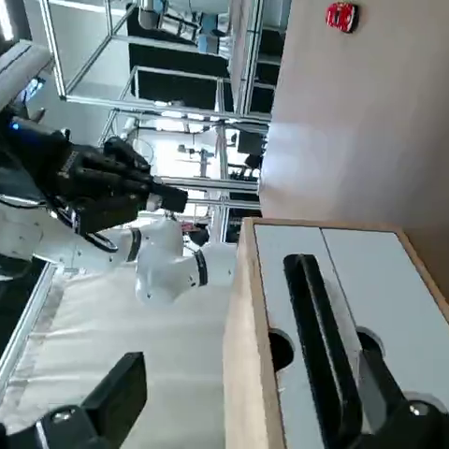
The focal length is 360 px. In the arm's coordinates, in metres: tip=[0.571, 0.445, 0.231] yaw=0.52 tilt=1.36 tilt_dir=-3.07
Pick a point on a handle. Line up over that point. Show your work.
Handle: at (316, 345)
Going straight down, the gripper lands: right of the picture
Error right in the picture ≈ -0.131 m
Error up in the picture ≈ 0.003 m
Picture right, in the arm's axes = (cos(yaw), sin(yaw)) = (cos(0.52), sin(0.52)) = (0.868, 0.497)
Picture up, in the arm's axes = (-sin(yaw), cos(yaw)) = (-0.497, 0.868)
Move = error right × picture right + error up × picture up = -0.131 × (0.868, 0.497) + 0.003 × (-0.497, 0.868) = (-0.115, -0.063) m
Target = tip + move = (0.571, 0.445) + (-0.115, -0.063) = (0.456, 0.382) m
Length of the move = √((-0.115)² + (-0.063)²) = 0.131 m
Lined up before the move (within 0.02 m)? 0.131 ≥ 0.02, so no
